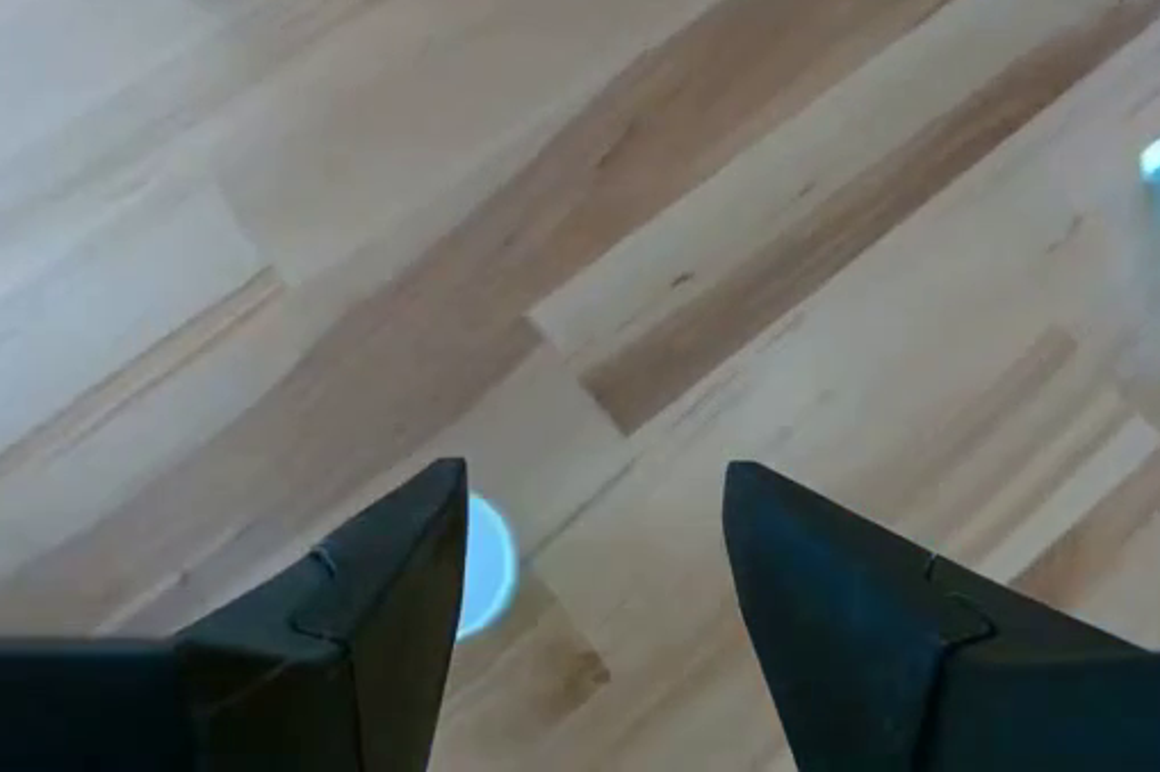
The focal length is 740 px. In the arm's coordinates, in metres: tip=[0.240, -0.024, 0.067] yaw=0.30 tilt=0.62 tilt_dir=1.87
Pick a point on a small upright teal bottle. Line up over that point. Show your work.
Small upright teal bottle: pixel (488, 565)
Where the gripper would land: (584, 527)
Offset right in the picture ≈ -0.024 m
Offset up in the picture ≈ -0.009 m
Picture right, in the arm's axes = (cos(yaw), sin(yaw)) = (cos(0.30), sin(0.30)) = (0.955, 0.296)
Picture up, in the arm's axes = (-sin(yaw), cos(yaw)) = (-0.296, 0.955)
Move = offset right * picture right + offset up * picture up = -0.024 * (0.955, 0.296) + (-0.009) * (-0.296, 0.955) = (-0.020, -0.016) m
Goal = tip + move = (0.240, -0.024) + (-0.020, -0.016) = (0.220, -0.040) m
Length of the move = sqrt((-0.020)^2 + (-0.016)^2) = 0.026 m
Lined up before the move (within 0.02 m)? 0.026 >= 0.02, so no
